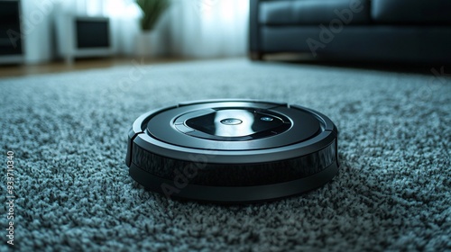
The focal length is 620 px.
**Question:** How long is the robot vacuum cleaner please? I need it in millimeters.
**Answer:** 340 mm.

